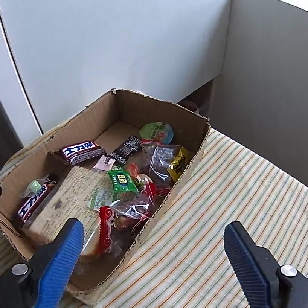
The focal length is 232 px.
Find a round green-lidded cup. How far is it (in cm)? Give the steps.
Position in the image: (158, 132)
Edge pixels: (141, 127), (173, 135)
Apparent span = sqrt((173 - 141)^2 + (135 - 127)^2) = 33 px
Real span ≈ 5.0 cm
Distance = focal length * real span / apparent span = 232 * 5.0 / 33 = 35.2 cm
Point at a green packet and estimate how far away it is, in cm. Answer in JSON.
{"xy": [122, 181], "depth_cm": 24.5}
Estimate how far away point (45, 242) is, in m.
0.21
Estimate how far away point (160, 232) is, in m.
0.26
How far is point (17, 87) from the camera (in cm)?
26.6
